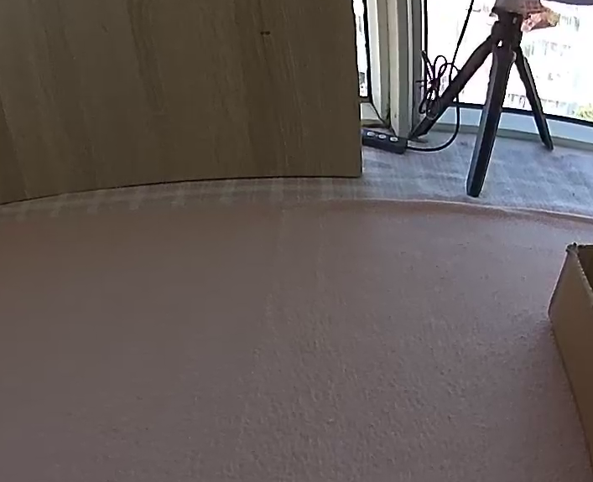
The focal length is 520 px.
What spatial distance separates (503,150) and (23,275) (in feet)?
1.789

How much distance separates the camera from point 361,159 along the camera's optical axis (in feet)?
1.722

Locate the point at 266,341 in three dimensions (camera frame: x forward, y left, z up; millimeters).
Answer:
(351, 21, -69)

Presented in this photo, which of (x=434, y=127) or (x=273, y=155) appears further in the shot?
(x=434, y=127)

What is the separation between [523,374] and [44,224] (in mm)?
475

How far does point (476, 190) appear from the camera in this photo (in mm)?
503

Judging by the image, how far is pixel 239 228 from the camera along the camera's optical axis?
46.6 cm

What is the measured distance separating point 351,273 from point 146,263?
0.173 metres

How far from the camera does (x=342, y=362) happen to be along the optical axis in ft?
1.093

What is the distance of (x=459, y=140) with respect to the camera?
23.92 inches

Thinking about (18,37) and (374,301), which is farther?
(18,37)

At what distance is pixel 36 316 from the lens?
38.9cm

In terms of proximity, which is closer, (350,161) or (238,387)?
(238,387)

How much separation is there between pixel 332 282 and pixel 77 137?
328mm

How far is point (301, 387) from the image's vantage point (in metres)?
0.317

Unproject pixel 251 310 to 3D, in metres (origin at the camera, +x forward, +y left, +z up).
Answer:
(0.376, 0.033, -0.051)

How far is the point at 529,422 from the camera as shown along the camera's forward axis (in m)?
0.288
